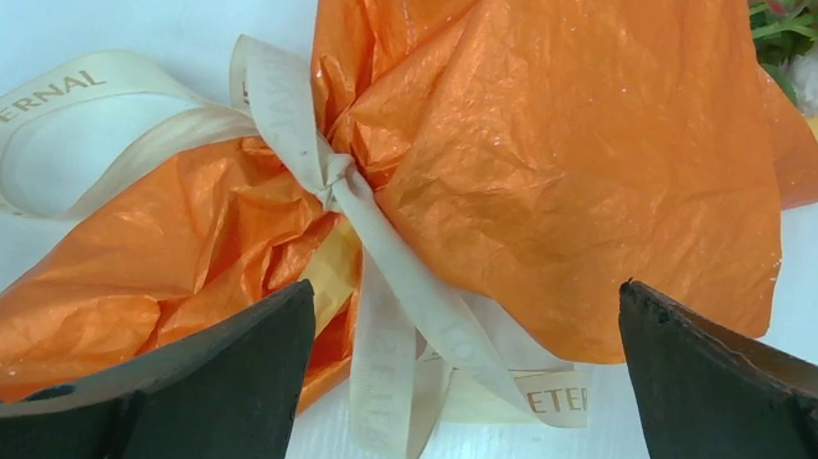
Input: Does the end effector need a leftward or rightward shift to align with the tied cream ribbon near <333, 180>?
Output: left
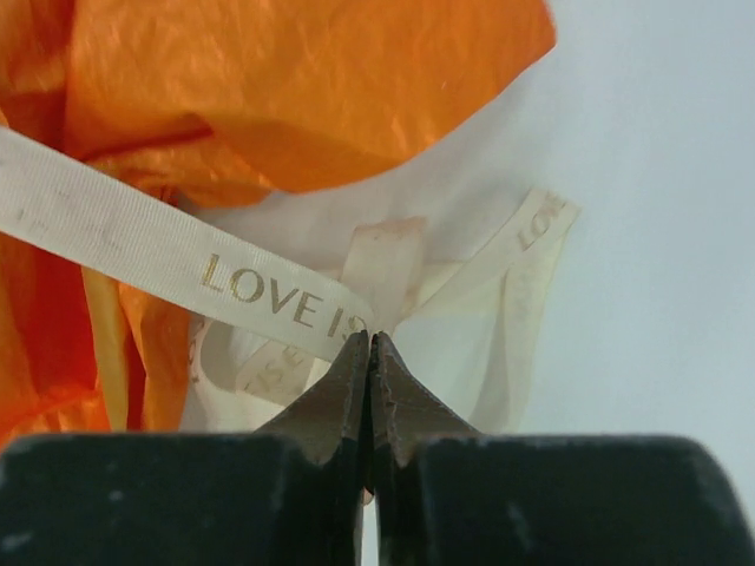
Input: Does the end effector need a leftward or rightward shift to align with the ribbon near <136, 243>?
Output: left
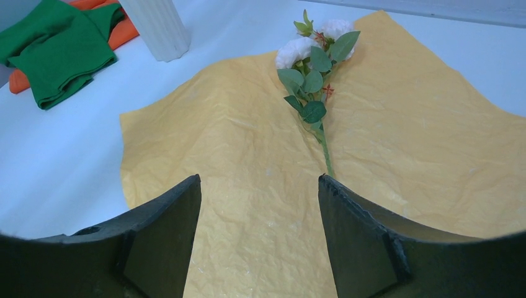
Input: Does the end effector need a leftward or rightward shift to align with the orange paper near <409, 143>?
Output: right
